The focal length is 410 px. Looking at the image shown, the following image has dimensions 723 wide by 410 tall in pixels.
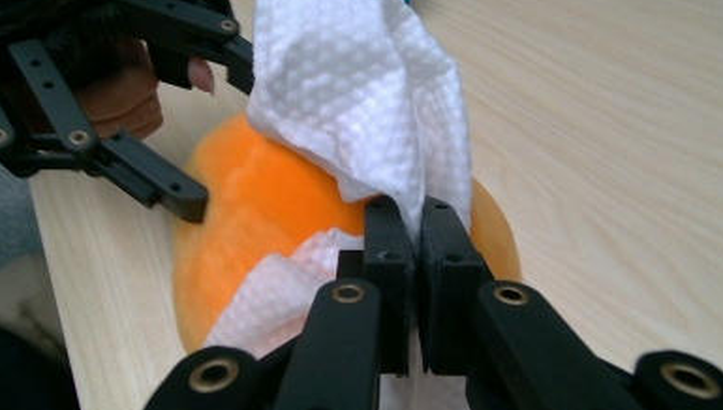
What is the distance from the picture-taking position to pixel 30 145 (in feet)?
0.453

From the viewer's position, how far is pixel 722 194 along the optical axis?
22.4 centimetres

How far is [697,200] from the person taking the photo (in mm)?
223

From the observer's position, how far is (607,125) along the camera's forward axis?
26.5 centimetres

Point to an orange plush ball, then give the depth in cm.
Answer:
[258,219], 11.1 cm

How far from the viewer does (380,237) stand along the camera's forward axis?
0.271 feet

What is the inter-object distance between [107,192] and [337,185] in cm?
21.9

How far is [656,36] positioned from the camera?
0.324 m

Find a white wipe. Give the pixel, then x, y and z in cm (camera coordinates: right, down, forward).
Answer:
(361,94), at (0.0, -2.7, 10.1)

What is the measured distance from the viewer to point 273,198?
0.113 meters

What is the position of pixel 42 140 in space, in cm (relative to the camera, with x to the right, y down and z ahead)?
(-11.0, -2.2, 13.9)

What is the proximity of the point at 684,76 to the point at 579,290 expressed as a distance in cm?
20.8

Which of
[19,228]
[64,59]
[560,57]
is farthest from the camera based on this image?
[19,228]

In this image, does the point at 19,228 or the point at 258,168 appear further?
the point at 19,228

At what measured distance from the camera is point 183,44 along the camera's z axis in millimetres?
173

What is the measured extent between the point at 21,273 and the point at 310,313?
0.369m

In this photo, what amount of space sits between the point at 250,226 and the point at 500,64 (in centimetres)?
27.3

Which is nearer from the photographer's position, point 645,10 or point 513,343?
point 513,343

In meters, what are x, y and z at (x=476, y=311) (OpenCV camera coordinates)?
(0.019, 0.018, 0.069)
